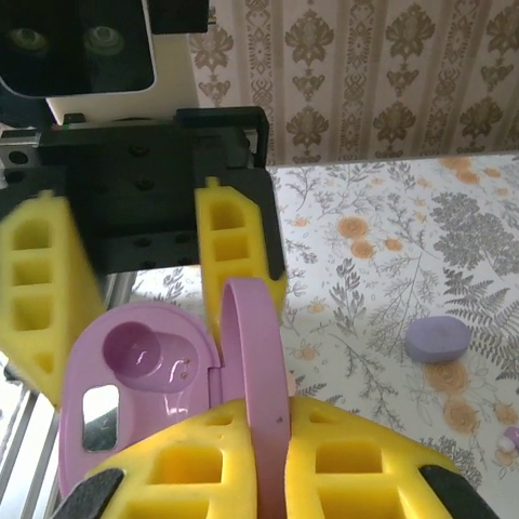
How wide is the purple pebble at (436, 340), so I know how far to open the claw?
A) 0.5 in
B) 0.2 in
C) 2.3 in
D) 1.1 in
C) 2.3 in
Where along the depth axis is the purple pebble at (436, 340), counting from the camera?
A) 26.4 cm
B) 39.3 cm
B) 39.3 cm
